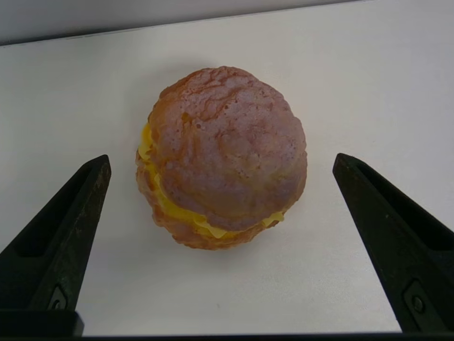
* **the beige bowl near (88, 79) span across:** not found
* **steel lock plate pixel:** not visible
